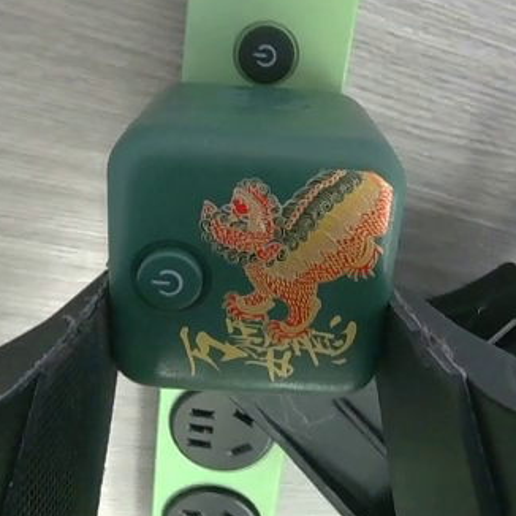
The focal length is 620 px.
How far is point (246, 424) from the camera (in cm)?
22.2
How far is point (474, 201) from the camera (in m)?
0.273
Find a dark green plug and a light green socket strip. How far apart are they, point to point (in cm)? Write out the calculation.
Dark green plug: pixel (258, 197), depth: about 11.8 cm
Light green socket strip: pixel (178, 474), depth: about 23.0 cm
Offset across the image: about 10.6 cm
Depth offset = 23.0 - 11.8 = 11.2 cm
Distance = sqrt(offset across the image^2 + depth offset^2) = sqrt(10.6^2 + 11.2^2) = 15.4 cm
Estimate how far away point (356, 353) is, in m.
0.128
